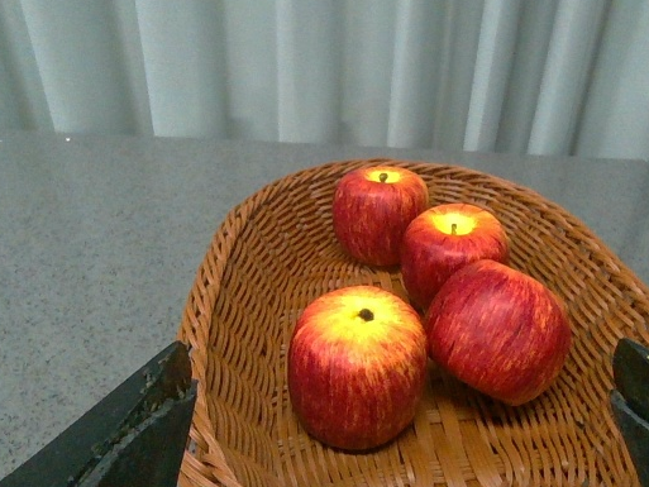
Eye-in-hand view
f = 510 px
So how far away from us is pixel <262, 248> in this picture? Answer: About 34.6 centimetres
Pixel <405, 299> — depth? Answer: About 34.3 centimetres
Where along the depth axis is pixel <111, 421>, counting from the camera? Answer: About 7.6 centimetres
